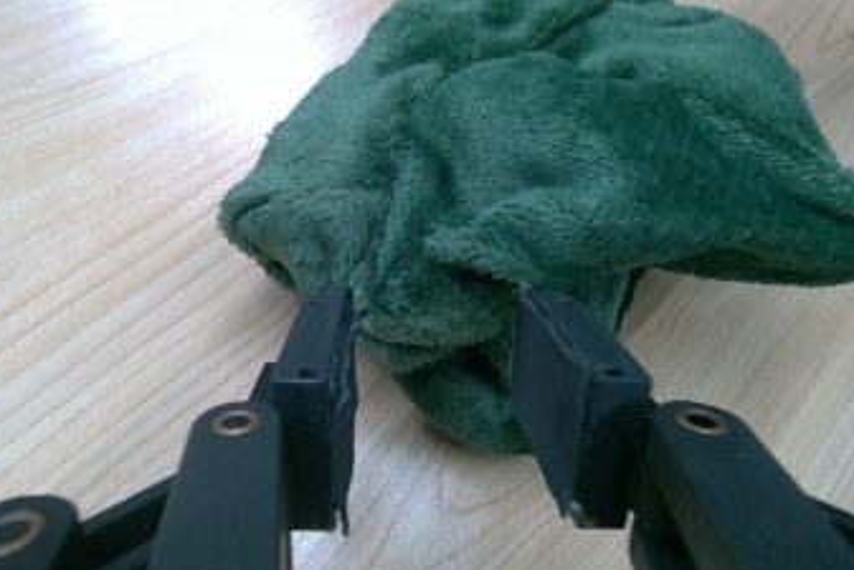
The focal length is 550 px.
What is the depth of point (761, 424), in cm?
14.9
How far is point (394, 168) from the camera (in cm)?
12.8
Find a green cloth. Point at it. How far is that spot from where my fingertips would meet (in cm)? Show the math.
Where the fingertips would meet: pixel (427, 338), depth ≈ 11.4 cm
Green cloth: pixel (548, 143), depth ≈ 10.8 cm
Forward = object depth - fingertip depth = 10.8 - 11.4 = -0.6 cm
Right of the fingertips ≈ 2.4 cm
Down from the fingertips ≈ -3.9 cm
Distance = sqrt(forward^2 + right^2 + down^2) = sqrt((-0.6)^2 + 2.4^2 + (-3.9)^2) = 4.6 cm
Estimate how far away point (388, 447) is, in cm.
14.6
